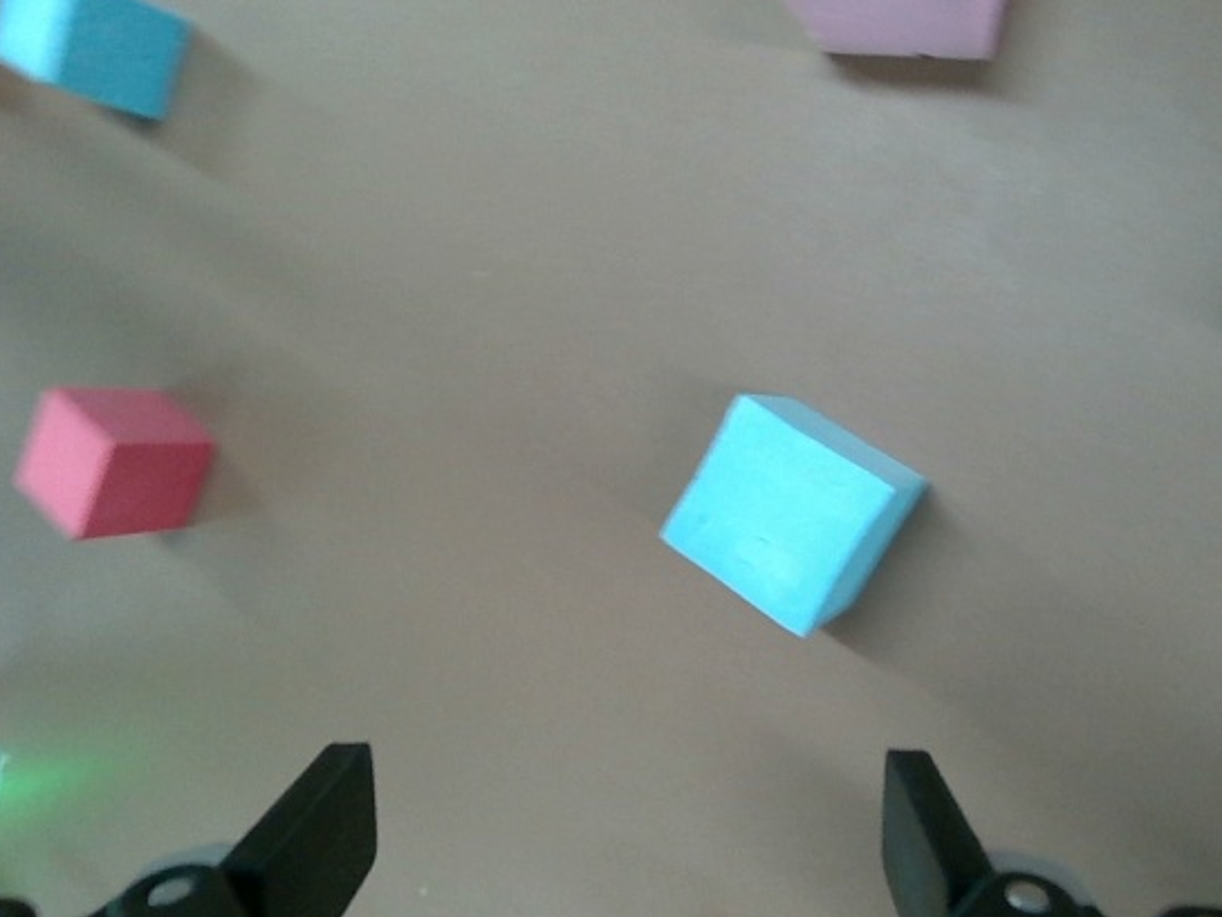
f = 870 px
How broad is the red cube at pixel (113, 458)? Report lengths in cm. About 10.3 centimetres
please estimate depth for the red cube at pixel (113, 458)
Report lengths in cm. About 46.1 centimetres
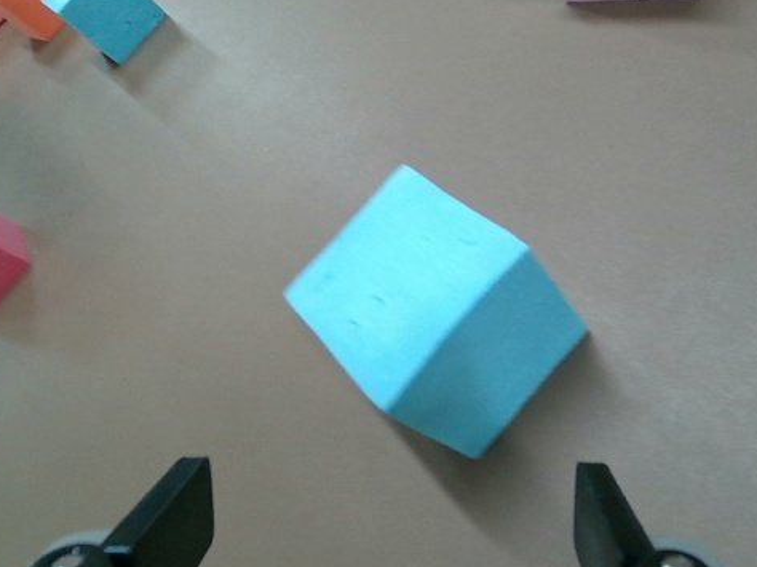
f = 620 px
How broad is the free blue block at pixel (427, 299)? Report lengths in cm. About 6.0 centimetres
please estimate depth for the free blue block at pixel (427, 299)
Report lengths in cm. About 17.8 centimetres
